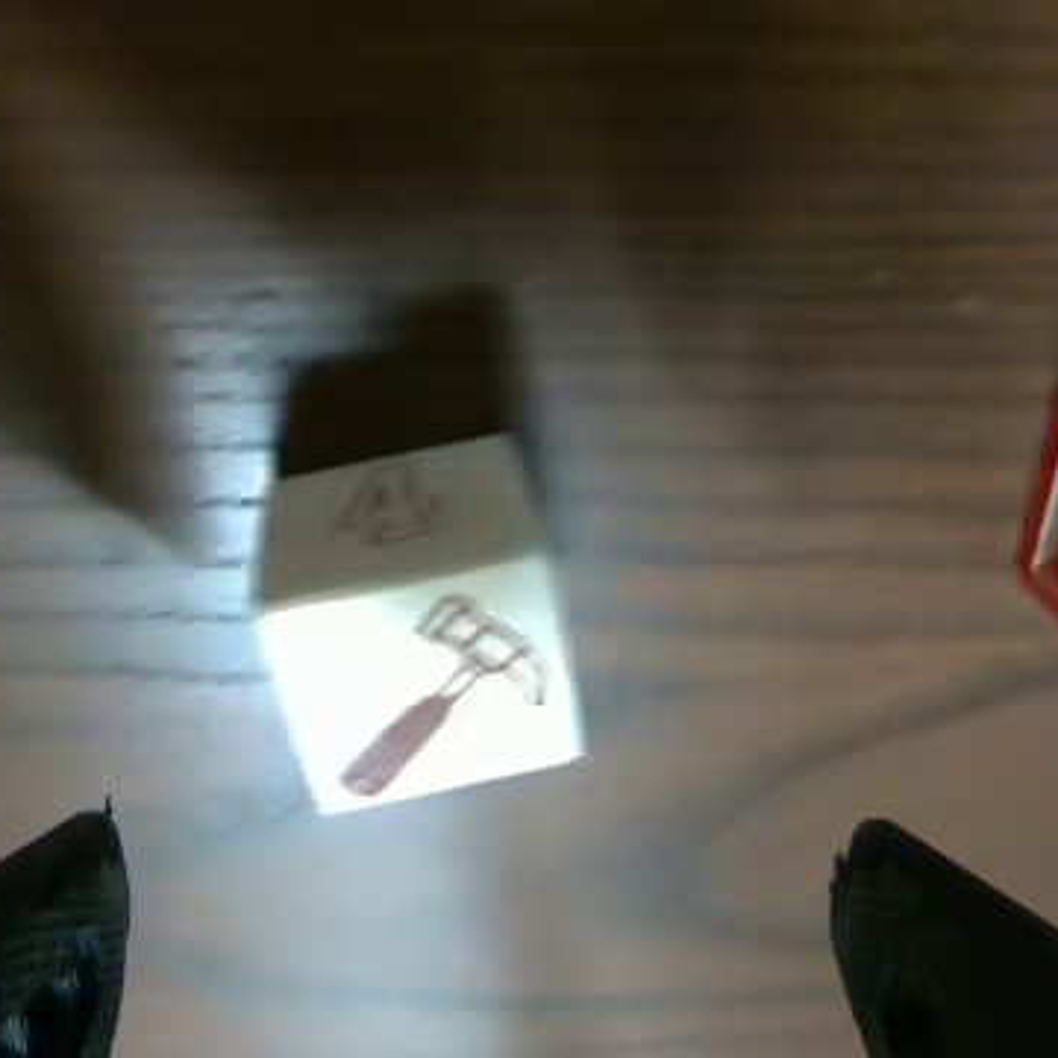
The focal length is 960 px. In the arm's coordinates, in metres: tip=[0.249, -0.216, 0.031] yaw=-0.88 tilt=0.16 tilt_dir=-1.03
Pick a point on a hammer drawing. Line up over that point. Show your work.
Hammer drawing: pixel (401, 742)
Going straight down, the gripper lands at: (459, 788)
Gap right in the picture ≈ -0.006 m
Gap up in the picture ≈ 0.007 m
Picture right, in the arm's axes = (cos(yaw), sin(yaw)) = (cos(-0.88), sin(-0.88)) = (0.637, -0.771)
Picture up, in the arm's axes = (-sin(yaw), cos(yaw)) = (0.771, 0.637)
Move = gap right · picture right + gap up · picture up = -0.006 · (0.637, -0.771) + 0.007 · (0.771, 0.637) = (0.002, 0.009) m
New position = tip + move = (0.249, -0.216) + (0.002, 0.009) = (0.251, -0.207) m
Distance to move = √(0.002² + 0.009²) = 0.009 m
Lined up before the move (within 0.02 m)? 0.009 < 0.02, so yes
